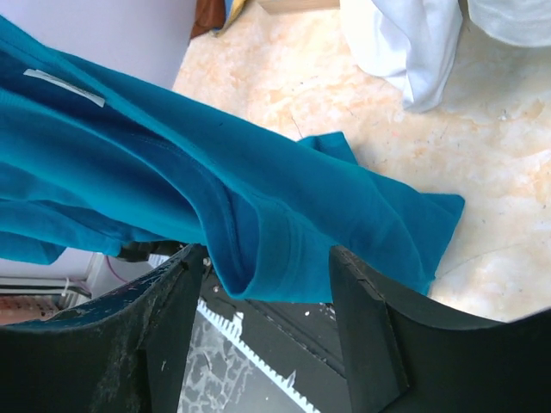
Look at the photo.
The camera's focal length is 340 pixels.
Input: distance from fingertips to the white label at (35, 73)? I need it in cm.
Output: About 11.2 cm.
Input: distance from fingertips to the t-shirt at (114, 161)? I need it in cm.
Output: About 8.4 cm.
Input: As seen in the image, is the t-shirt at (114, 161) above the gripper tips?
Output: Yes.
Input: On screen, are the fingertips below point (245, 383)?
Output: No.
